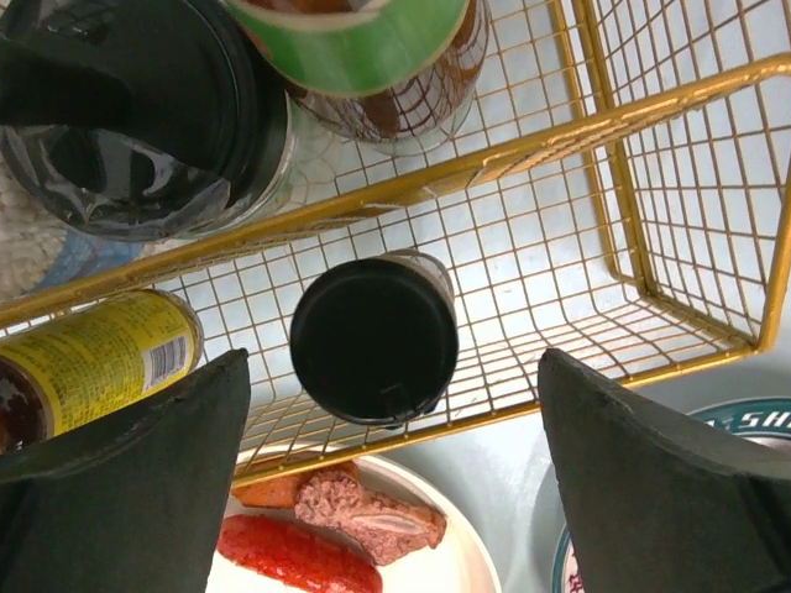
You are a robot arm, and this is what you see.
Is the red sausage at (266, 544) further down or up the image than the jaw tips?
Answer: Down
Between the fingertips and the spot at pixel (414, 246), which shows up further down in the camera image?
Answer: The fingertips
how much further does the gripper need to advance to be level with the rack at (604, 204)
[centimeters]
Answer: 11.2 cm
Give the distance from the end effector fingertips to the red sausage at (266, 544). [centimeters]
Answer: 17.8 cm
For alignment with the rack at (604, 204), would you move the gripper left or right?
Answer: Right
